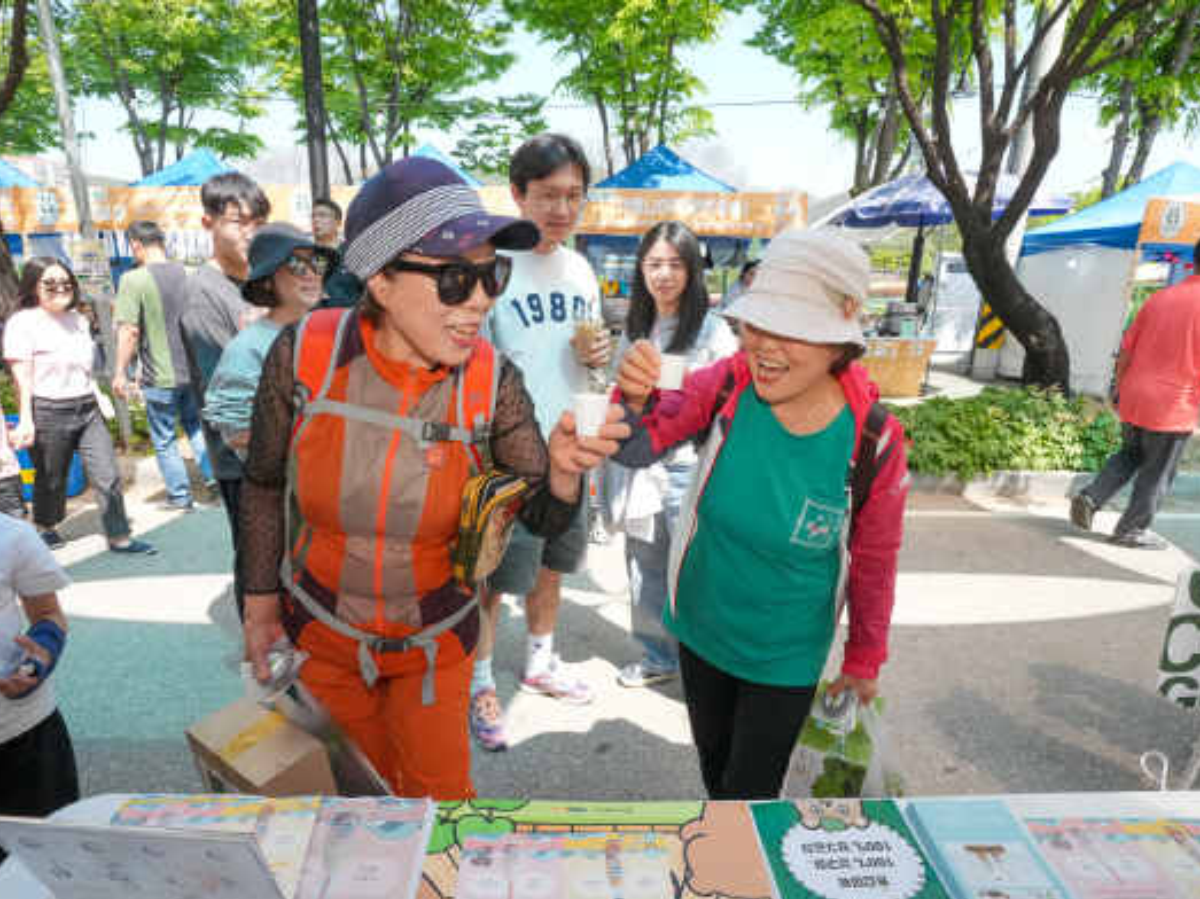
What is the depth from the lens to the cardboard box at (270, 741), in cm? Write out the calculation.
Edge pixels: (189, 745), (324, 745)
Physical size parallel to the image plane: about 30.8 cm
Size in the image = 324 - 189 = 135 px
Focal length: about 750 px
Depth = focal length * physical size / size in the image = 750 * 30.8 / 135 = 171.1 cm
